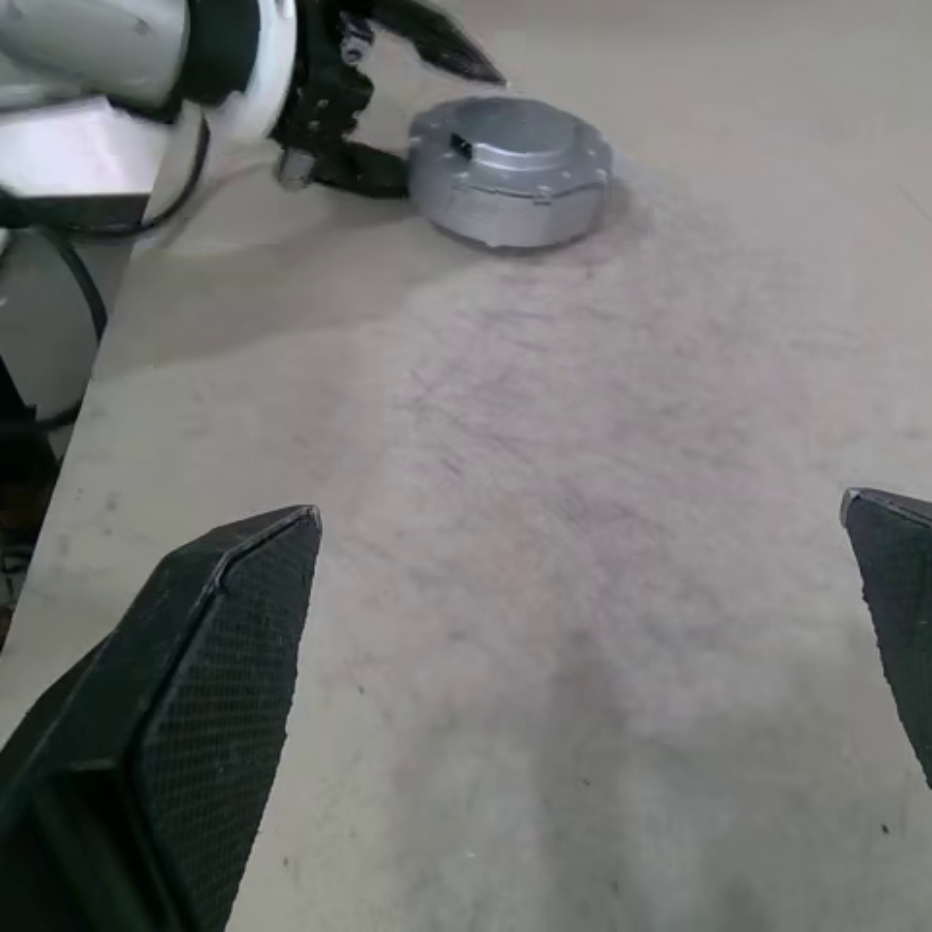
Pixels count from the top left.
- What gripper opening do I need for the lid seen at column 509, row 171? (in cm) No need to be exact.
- That'd be about 9 cm.
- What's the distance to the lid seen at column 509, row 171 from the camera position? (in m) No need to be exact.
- Approximately 0.32 m.
